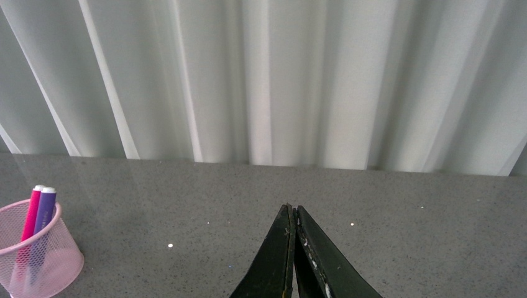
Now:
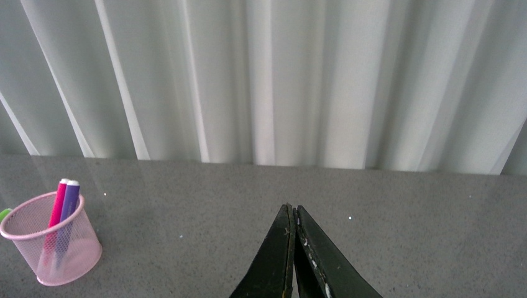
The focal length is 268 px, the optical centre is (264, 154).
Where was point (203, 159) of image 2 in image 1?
[196, 159]
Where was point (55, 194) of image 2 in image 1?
[29, 202]
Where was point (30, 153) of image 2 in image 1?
[12, 151]
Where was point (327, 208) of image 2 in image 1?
[328, 213]
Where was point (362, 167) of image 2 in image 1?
[364, 167]
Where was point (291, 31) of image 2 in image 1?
[290, 22]
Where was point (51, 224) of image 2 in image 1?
[23, 236]
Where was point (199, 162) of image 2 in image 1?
[191, 161]
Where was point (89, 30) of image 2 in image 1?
[69, 19]
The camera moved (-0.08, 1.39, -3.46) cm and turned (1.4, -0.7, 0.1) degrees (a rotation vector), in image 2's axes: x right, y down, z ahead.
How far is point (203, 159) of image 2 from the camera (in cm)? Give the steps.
Match in image 1: (196, 159)
Lens distortion: small
Without the rotation = (196, 159) rotated by (-1.4, 0.7, -0.1) degrees = (199, 166)
Parallax in y = 166 - 159 = 7 px, too small to triangulate
Depth ≈ 66.5 cm
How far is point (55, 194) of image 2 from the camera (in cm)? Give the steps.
Match in image 1: (29, 202)
Lens distortion: small
Without the rotation = (29, 202) rotated by (-1.4, 0.7, -0.1) degrees = (34, 209)
Parallax in x = 34 - 55 = -21 px
Pixels from centre = 34 - 264 = -230 px
Depth = (focal length * move right - pixels from centre * move ahead) / parallax = (268 * (-0.08) - (-230) * (-3.46)) / (-21) = (-21.44 - 795.8) / (-21) = -817.24 / (-21) = 38.9 cm
